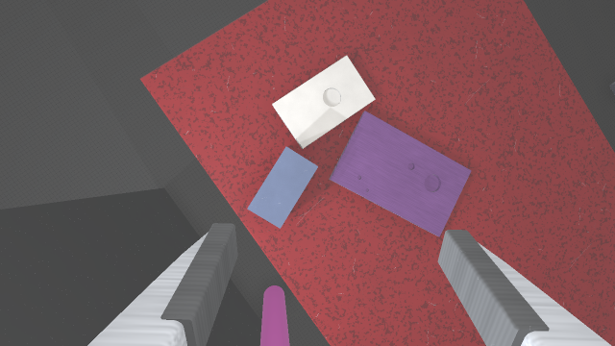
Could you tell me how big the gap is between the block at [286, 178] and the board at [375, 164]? 2.7 centimetres
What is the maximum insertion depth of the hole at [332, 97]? 0.4 centimetres
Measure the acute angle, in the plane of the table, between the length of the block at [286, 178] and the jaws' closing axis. 60°
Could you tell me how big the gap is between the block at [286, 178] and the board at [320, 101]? 1.3 centimetres
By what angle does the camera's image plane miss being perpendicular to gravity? 7°
